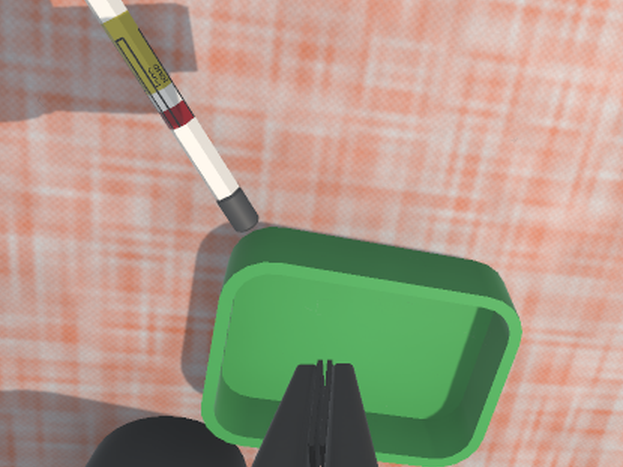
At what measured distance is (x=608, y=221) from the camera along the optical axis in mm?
224

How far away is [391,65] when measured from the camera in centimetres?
20.1

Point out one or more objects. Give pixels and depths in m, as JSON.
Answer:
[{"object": "pencil", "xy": [120, 27], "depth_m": 0.191}, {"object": "tray", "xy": [388, 338], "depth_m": 0.243}]

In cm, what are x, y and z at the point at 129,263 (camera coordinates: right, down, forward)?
(-5.7, 0.9, 23.4)

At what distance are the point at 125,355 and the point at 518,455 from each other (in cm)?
15.3

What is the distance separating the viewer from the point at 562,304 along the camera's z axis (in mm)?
239

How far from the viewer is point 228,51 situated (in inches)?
7.91

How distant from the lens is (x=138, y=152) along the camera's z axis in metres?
0.22

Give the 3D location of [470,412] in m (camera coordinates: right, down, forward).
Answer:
(0.056, 0.063, 0.245)

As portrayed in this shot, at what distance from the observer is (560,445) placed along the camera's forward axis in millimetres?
270

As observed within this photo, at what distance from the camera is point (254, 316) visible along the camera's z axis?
23.9cm

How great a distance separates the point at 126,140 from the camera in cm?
21.4
